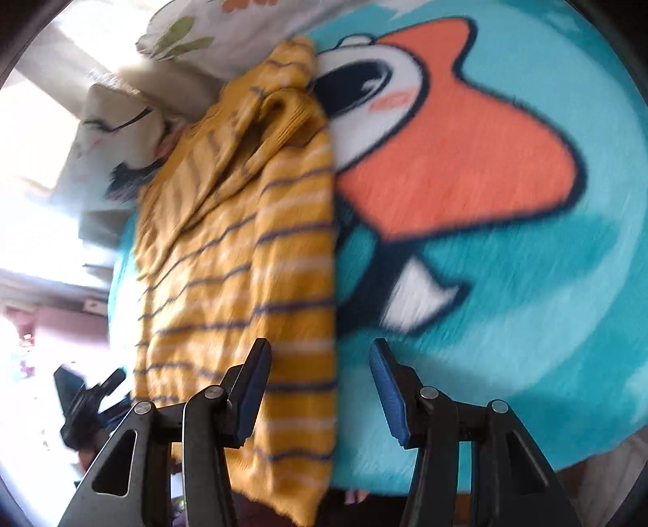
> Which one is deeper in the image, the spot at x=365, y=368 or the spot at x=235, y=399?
the spot at x=365, y=368
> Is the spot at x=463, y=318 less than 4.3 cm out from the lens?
no
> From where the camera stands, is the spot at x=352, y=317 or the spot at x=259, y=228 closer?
the spot at x=352, y=317
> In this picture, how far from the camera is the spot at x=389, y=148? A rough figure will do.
14 cm
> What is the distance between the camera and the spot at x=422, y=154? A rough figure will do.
13 cm
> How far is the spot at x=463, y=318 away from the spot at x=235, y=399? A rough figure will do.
10 cm
